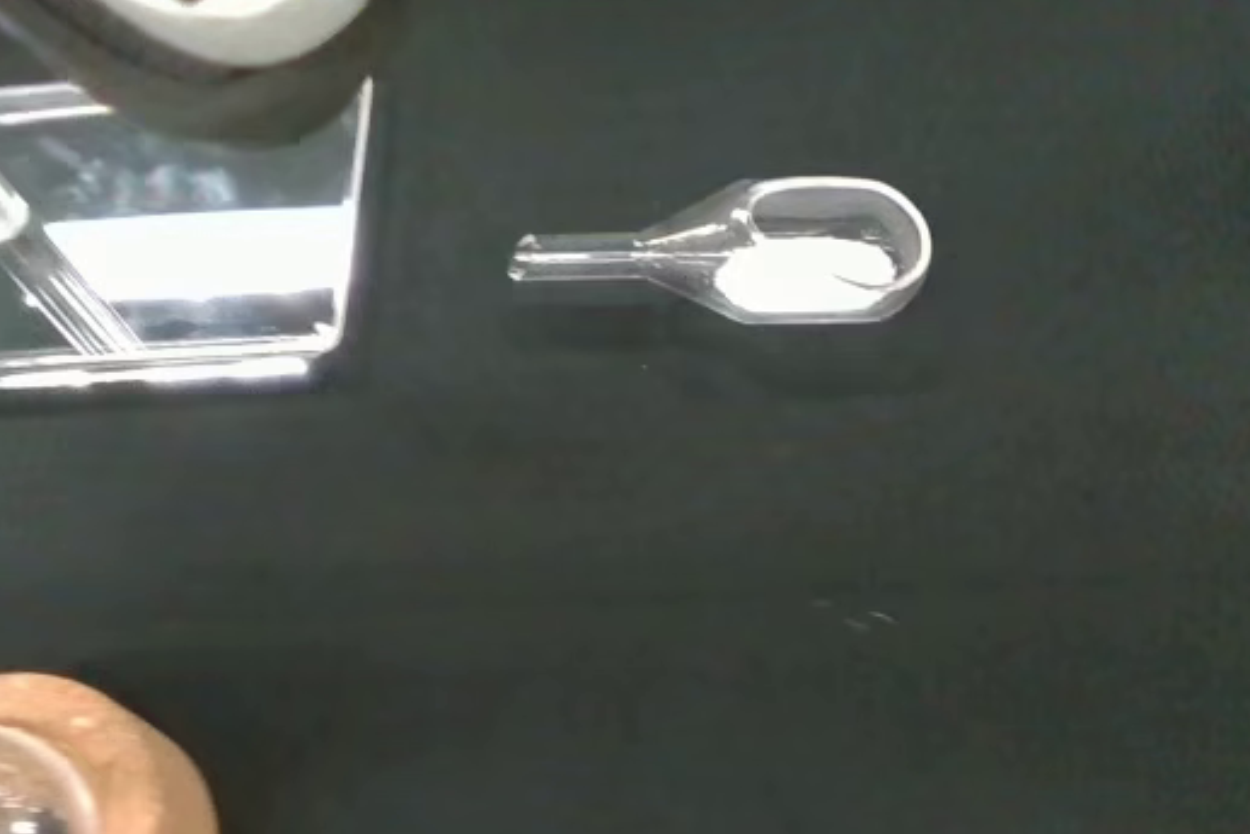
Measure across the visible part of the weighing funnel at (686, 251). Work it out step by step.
Physical span ~ 10.8 cm
Edges: (516, 251), (932, 251)
Span in pixels = 932 - 516 = 416 px
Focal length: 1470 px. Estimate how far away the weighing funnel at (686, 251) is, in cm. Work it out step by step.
Depth = focal length * physical span / span in pixels = 1470 * 10.8 / 416 = 38.2 cm
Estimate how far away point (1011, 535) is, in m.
0.342
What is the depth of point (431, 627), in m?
0.348
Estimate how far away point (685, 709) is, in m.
0.333
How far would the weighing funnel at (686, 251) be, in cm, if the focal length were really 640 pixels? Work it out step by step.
Depth = focal length * physical span / span in pixels = 640 * 10.8 / 416 = 16.6 cm
